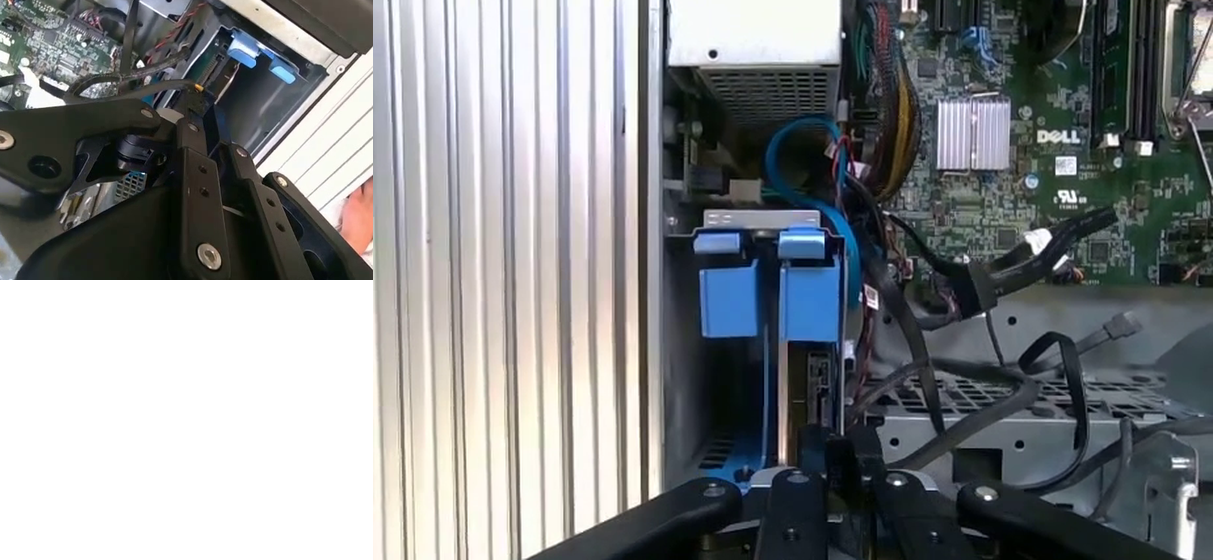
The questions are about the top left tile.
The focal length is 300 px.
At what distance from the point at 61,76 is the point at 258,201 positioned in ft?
0.939

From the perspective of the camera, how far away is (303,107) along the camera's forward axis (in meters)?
0.184

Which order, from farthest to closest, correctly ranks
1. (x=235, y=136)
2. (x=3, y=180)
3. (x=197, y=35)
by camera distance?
1. (x=235, y=136)
2. (x=197, y=35)
3. (x=3, y=180)

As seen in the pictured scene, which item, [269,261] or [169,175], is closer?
[269,261]

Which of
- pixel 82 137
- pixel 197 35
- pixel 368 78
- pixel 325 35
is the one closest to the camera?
pixel 82 137

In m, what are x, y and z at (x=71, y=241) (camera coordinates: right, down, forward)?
(-0.023, 0.021, 0.062)

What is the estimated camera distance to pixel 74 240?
2.44 inches

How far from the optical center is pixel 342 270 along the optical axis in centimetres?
8.8

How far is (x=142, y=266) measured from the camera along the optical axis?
65 mm

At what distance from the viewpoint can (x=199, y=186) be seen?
0.278 ft

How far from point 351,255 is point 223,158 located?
0.056 m

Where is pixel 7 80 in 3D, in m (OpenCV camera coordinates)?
(-0.127, -0.042, 0.209)

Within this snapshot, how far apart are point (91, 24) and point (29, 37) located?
6.6 cm

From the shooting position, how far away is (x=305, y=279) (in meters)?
0.072

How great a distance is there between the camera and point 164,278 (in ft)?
0.213

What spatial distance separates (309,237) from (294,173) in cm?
36.1

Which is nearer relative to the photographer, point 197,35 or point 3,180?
point 3,180

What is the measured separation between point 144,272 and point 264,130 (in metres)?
0.166

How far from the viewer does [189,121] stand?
0.126m

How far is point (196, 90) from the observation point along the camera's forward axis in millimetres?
152

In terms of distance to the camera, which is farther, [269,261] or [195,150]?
[195,150]

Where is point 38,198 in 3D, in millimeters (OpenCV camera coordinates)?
(-31, 12, 64)

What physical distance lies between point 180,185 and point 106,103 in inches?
1.61
